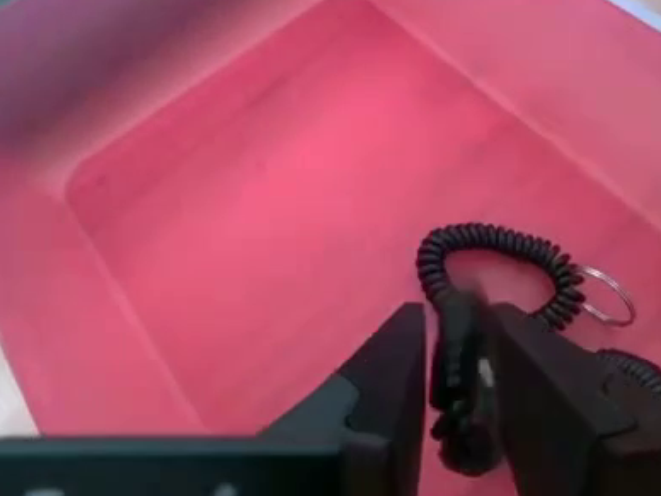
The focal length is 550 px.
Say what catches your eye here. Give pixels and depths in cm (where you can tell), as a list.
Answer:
- black spring keychain (455, 370)
- pink bin (16, 145): 23.8 cm

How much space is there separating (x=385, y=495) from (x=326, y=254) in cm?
15.9

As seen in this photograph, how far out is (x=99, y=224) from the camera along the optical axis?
244 millimetres

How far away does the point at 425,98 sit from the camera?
231mm

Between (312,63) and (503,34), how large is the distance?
3.58 inches

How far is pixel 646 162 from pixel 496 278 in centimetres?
6.6

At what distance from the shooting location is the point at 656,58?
0.144 m

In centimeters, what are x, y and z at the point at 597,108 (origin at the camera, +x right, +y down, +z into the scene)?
(9.3, -4.9, 18.0)

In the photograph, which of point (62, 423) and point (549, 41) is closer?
point (62, 423)

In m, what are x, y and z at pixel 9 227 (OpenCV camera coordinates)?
(-0.106, -0.007, 0.200)

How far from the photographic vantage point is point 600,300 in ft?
0.582

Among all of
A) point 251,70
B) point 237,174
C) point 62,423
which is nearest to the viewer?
point 62,423

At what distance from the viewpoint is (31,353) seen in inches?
6.09

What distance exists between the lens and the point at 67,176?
25.8cm

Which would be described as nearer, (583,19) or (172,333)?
(583,19)

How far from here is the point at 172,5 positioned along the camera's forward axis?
0.793 ft

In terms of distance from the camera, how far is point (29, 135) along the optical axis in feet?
0.792

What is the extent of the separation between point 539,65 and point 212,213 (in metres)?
0.140
